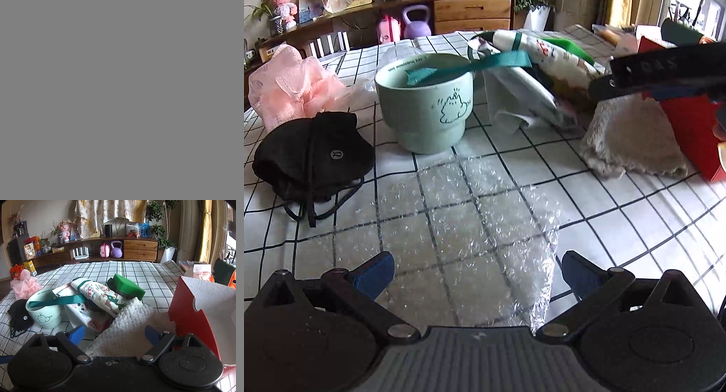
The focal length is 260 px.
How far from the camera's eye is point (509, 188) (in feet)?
0.700

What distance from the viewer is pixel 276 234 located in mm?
171

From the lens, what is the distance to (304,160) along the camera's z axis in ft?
0.656

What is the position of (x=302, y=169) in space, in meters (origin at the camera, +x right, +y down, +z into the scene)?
(-0.165, -0.024, 0.196)

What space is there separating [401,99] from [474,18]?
1.565 meters

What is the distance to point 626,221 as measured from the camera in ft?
0.633

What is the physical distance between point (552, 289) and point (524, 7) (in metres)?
1.761

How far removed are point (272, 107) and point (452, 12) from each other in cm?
148.5

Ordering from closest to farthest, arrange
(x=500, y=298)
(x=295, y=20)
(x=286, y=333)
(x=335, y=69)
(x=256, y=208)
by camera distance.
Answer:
(x=286, y=333)
(x=500, y=298)
(x=256, y=208)
(x=335, y=69)
(x=295, y=20)

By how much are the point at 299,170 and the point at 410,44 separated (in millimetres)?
412

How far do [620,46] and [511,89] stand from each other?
0.424m

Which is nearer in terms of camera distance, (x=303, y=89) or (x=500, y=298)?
(x=500, y=298)

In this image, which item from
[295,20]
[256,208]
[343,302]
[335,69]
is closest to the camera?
[343,302]

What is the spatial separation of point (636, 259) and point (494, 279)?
4.29 inches

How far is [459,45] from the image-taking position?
465 millimetres

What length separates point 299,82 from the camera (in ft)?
0.656

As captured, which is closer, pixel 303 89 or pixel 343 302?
pixel 343 302

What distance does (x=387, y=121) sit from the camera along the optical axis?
0.213 m

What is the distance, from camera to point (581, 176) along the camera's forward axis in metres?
0.226

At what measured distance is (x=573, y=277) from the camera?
12.1 centimetres

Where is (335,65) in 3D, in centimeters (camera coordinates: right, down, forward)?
(-30.1, -26.2, 41.8)

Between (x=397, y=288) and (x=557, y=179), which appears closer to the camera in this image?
(x=397, y=288)

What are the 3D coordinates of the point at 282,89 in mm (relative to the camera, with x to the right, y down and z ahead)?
(-213, -111, 196)
